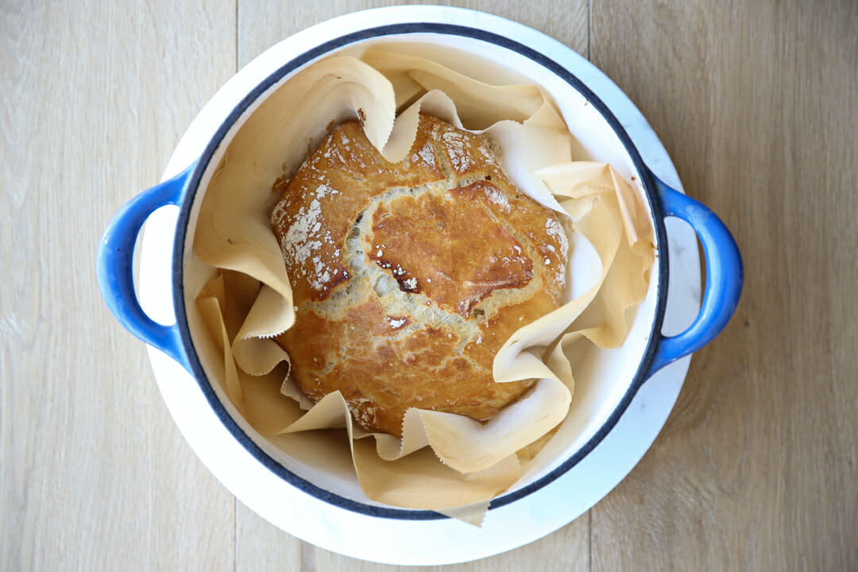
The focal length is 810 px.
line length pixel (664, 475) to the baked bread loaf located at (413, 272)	23 centimetres
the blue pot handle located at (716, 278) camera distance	40 centimetres
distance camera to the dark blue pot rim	40 centimetres
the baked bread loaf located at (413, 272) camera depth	49 centimetres
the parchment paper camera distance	50 centimetres
